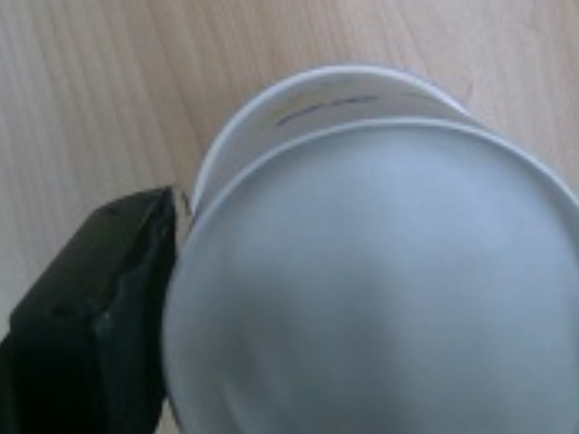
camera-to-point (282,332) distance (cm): 8.3
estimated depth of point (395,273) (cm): 8.2
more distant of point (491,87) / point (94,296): point (491,87)
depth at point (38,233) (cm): 27.4
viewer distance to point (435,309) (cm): 8.2
